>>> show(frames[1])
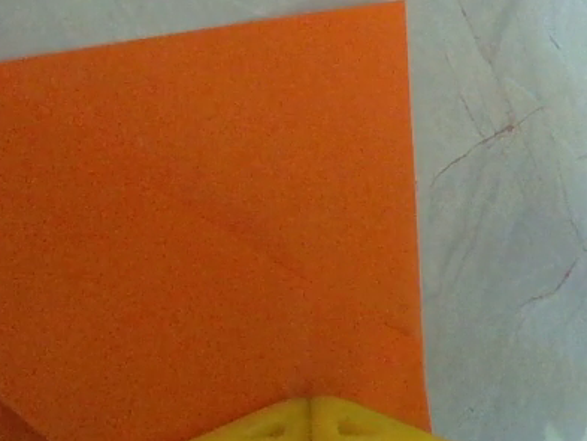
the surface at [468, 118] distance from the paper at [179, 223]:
0.063 meters
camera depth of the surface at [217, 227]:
0.074 meters
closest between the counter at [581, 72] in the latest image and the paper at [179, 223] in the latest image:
the paper
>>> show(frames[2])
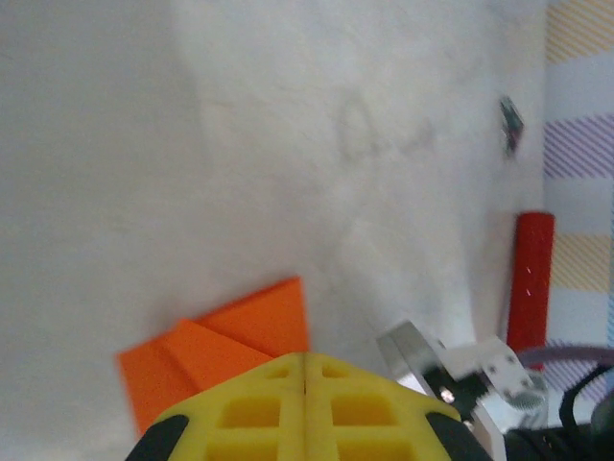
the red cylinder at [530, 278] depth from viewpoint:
0.434 meters
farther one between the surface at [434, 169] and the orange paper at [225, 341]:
the surface at [434, 169]
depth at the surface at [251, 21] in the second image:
0.178 meters
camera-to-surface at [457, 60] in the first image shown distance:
0.103 meters
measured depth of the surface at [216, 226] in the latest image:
0.170 meters
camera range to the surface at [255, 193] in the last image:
0.185 meters
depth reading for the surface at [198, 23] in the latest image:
0.160 meters
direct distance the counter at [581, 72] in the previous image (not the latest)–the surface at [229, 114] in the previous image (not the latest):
0.102 meters
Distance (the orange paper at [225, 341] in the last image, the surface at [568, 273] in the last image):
0.609 meters
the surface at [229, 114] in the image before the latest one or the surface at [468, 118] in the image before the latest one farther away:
the surface at [468, 118] in the image before the latest one
